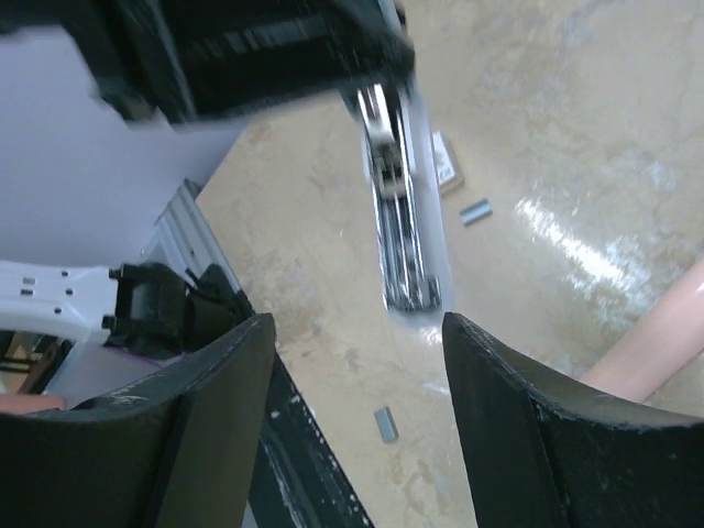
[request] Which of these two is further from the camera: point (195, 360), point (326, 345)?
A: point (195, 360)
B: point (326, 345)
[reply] B
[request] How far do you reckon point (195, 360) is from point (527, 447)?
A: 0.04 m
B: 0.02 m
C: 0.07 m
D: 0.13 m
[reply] C
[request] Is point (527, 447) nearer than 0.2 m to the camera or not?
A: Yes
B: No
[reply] A
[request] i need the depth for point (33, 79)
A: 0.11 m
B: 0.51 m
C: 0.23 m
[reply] B
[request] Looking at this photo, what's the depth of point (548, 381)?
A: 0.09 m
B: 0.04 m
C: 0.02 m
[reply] A
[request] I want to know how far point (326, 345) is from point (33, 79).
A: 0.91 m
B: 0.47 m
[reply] B
